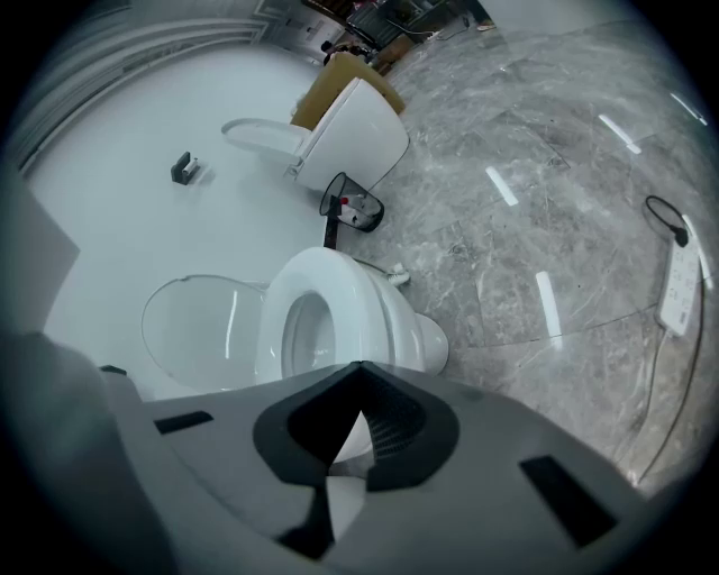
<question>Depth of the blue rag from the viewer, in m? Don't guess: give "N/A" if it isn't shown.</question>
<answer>N/A</answer>
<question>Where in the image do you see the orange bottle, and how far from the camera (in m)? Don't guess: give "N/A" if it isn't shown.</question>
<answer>N/A</answer>
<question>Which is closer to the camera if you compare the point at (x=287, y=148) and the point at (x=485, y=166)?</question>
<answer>The point at (x=485, y=166).</answer>
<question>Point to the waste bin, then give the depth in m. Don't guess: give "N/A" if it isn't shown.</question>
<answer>(x=353, y=209), 0.806 m</answer>
